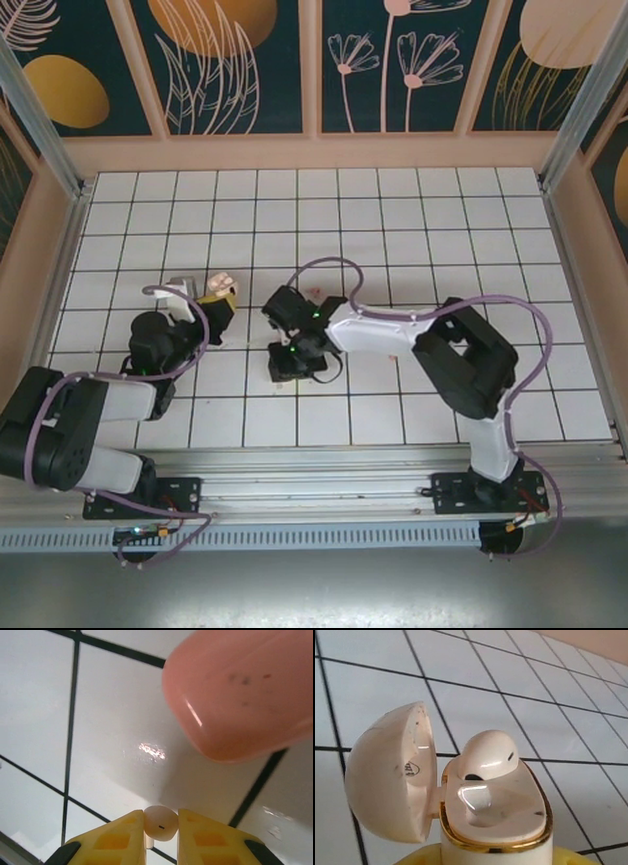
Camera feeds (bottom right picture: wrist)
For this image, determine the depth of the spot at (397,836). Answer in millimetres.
Estimated at 78 mm.
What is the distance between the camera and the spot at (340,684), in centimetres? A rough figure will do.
Estimated at 31 cm.
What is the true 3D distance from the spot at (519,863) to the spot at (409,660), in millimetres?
Roughly 343 mm.
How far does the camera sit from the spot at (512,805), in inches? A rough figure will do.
It's roughly 3 in from the lens.
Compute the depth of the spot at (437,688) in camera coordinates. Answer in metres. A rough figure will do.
It's roughly 0.38 m from the lens.
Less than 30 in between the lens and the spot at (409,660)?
Yes.
